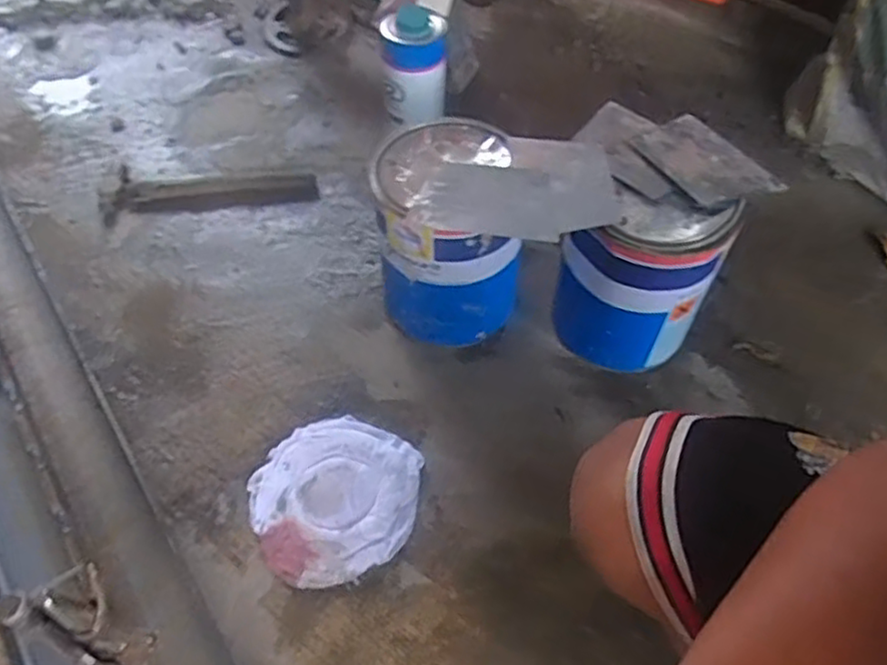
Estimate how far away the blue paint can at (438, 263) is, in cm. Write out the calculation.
Opposite edges: (419, 128), (445, 346)
True span: about 24.6 cm
Span in the image = sqrt((445 - 419)^2 + (346 - 128)^2) = 220 px
Focal length: about 700 px
Distance from the camera = focal length * true span / span in the image = 700 * 24.6 / 220 = 78.3 cm
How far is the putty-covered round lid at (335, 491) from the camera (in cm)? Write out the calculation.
Opposite edges: (246, 487), (420, 486)
True span: about 18.1 cm
Span in the image = sqrt((420 - 246)^2 + (487 - 486)^2) = 174 px
Distance from the camera = focal length * true span / span in the image = 700 * 18.1 / 174 = 72.8 cm
